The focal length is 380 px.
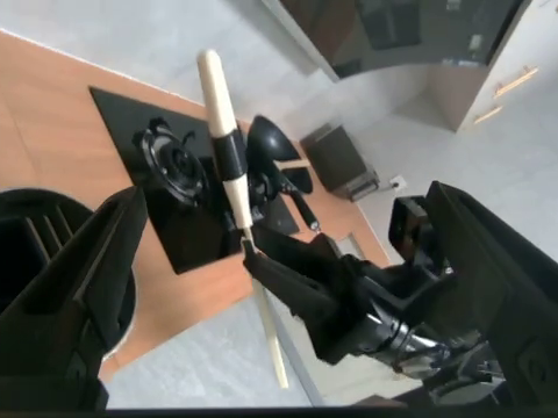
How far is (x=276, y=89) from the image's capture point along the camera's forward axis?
1402 mm

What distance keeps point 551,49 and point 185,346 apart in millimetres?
1925

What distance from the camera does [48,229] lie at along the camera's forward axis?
27.0 cm

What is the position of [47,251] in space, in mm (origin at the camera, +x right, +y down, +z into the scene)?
(-168, 31, 262)

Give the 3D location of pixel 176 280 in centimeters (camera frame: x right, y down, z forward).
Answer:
(-18.5, 12.8, 66.7)

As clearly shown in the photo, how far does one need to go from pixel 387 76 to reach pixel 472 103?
0.402 meters

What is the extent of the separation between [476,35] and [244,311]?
5.793 ft

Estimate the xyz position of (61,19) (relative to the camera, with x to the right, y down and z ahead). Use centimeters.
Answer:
(-41.6, -36.3, 69.2)

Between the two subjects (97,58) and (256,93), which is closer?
(97,58)

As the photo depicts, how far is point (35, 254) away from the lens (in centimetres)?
25.6

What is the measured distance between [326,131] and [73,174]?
68.19 inches

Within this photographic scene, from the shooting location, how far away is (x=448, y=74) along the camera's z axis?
1.721 meters

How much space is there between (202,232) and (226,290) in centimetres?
13.8

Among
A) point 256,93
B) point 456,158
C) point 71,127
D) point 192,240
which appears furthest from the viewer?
point 456,158

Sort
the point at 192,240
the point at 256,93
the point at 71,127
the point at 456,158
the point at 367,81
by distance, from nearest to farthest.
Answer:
the point at 71,127 < the point at 192,240 < the point at 256,93 < the point at 367,81 < the point at 456,158

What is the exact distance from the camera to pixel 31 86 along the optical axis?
1.959 ft

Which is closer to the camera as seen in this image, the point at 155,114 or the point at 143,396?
the point at 155,114

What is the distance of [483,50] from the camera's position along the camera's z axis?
1062 millimetres

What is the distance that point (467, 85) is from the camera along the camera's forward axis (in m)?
1.562

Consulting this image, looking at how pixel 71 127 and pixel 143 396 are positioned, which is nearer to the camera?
pixel 71 127

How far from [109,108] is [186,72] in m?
0.331

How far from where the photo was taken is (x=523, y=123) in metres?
2.167

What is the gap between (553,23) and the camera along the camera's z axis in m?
1.186
